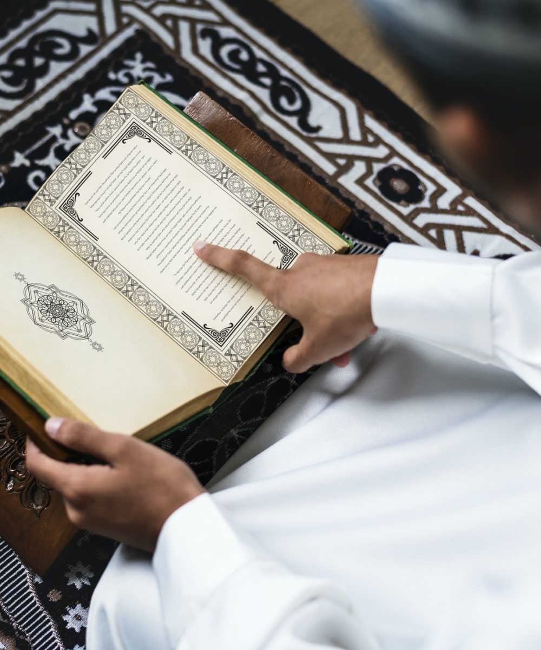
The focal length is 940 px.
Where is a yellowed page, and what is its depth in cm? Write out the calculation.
Position in the image: (162, 223)
Endpoints: (87, 137), (271, 330)
Span in pixels = √((271 − 87)² + (330 − 137)²) = 267 px
True span ≈ 23.0 cm
Distance from the camera = focal length × true span ÷ span in pixels = 940 × 23.0 ÷ 267 = 81.0 cm
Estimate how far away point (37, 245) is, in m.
0.81
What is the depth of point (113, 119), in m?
0.82
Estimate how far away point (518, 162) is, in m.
0.40
